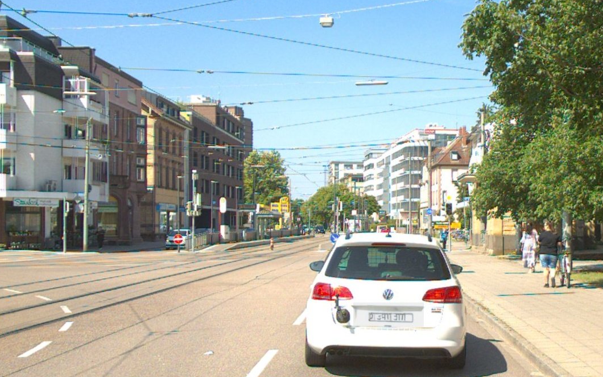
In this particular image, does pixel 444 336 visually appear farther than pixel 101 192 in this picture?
No

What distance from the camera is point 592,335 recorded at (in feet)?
37.8

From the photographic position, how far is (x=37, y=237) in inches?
2546

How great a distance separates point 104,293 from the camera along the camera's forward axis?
23.0 m

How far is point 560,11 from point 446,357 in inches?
349

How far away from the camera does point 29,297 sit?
71.5ft

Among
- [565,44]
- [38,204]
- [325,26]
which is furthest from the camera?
[38,204]

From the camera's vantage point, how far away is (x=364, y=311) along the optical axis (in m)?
8.72

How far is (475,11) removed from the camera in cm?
1874

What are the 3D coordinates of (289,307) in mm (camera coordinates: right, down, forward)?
(-226, 2138, 17418)

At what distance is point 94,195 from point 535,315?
58429mm

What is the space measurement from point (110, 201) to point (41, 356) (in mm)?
67049

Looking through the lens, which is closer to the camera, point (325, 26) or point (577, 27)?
point (577, 27)

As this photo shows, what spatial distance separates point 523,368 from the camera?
9.74 meters

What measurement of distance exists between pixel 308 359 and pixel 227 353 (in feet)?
6.30

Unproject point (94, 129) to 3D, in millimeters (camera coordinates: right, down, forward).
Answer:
(-16351, -4439, 75762)

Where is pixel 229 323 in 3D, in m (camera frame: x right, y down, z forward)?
(-1.12, 2.03, 14.63)

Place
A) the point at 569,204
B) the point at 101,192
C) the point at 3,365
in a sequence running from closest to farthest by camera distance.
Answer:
the point at 3,365 → the point at 569,204 → the point at 101,192

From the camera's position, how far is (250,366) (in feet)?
32.9

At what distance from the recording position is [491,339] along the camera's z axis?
12.4m

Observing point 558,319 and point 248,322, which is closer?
point 558,319

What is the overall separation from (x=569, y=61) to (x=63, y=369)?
43.2 feet

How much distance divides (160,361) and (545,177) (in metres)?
21.9
